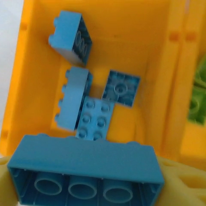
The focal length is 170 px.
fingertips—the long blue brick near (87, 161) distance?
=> approx. 29 millimetres
